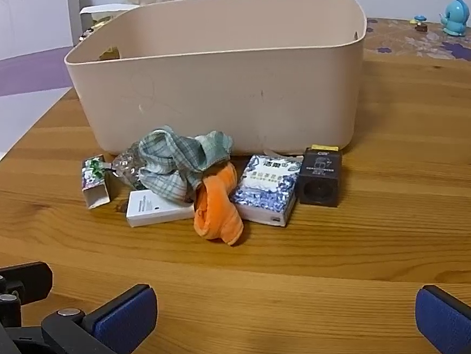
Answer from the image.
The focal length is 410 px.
where is the panda-print carton at 95,181 relative to the beige plastic bin at 230,86 in camera left/right, up/down, forward/back terms?
A: right: 13.5 cm, up: 8.0 cm, forward: 1.8 cm B: right: 13.5 cm, down: 8.0 cm, forward: 1.8 cm C: left: 13.5 cm, down: 8.0 cm, forward: 1.8 cm D: left: 13.5 cm, up: 8.0 cm, forward: 1.8 cm
Answer:
C
For the blue figurine at 457,18 to end up at the white box at 156,209, does it shift right or left?
A: left B: right
Answer:
A
If the robot picked up the green checked cloth at 178,156, which way would it have to carry it in the image to reach the blue figurine at 457,18, down or up?
A: down B: up
Answer:
B
To bring the beige plastic bin at 230,86 over to the blue-white patterned box at 268,189, does the robot need to move it down or up in the image?
A: up B: down
Answer:
B
Moving the blue figurine at 457,18 toward the orange cloth at 219,213: is that a move to the left or to the right in this view?
A: left B: right
Answer:
A
Looking at the frame, which way is the orange cloth at 219,213 from the green checked cloth at 178,156, up or down?
A: up B: down
Answer:
B
right or left: where does the panda-print carton at 95,181 have to go to get to the blue-white patterned box at 268,189?
A: left B: right
Answer:
B
Moving the blue figurine at 457,18 toward the black box at 320,175: is that a move to the left or to the right in this view?
A: right B: left
Answer:
B
